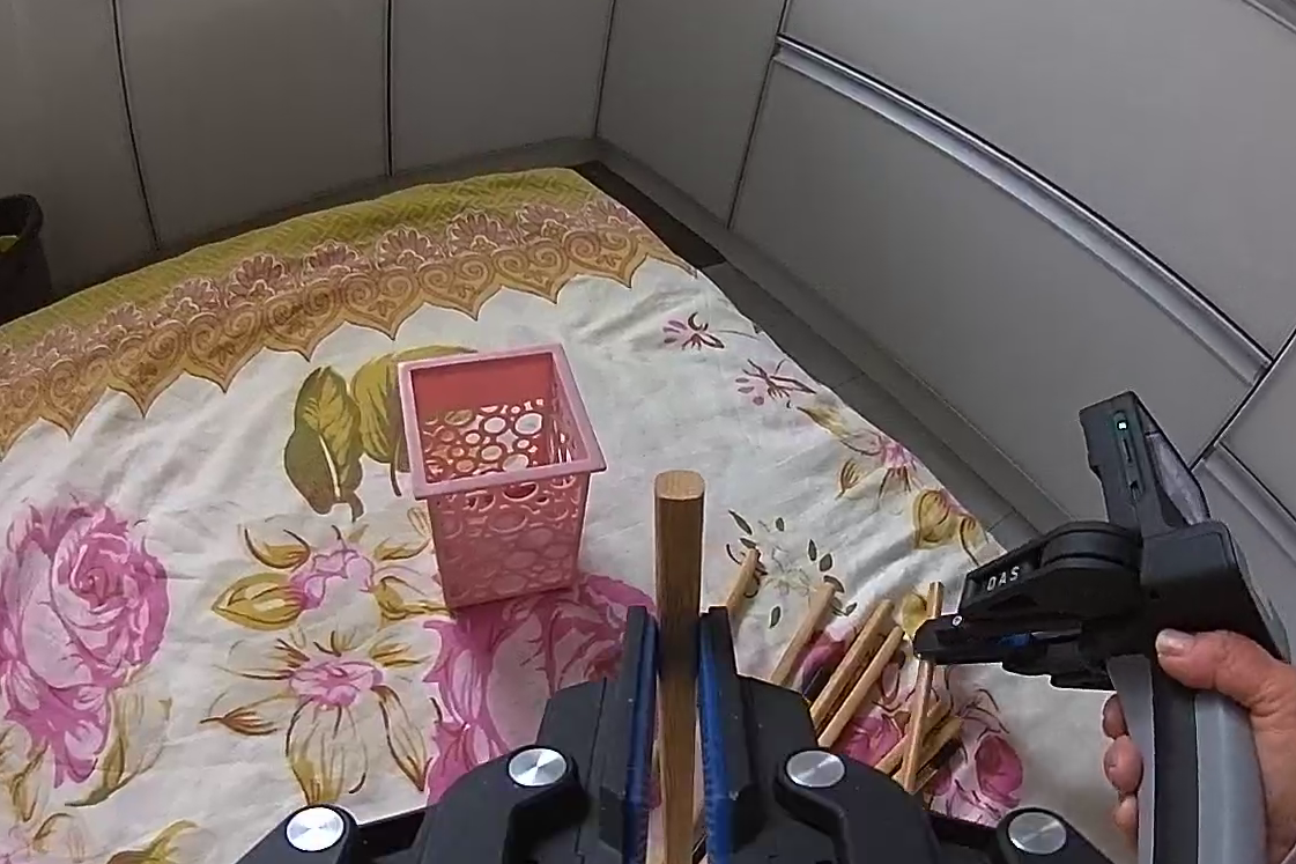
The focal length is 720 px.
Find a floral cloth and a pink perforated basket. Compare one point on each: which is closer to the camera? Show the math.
Floral cloth: at (191, 626), depth: about 29.1 cm
Pink perforated basket: at (498, 433), depth: about 33.9 cm
Comparison: 29.1 < 33.9
Answer: floral cloth
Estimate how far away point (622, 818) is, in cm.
7.1
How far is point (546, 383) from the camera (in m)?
0.333
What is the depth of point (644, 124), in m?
1.135
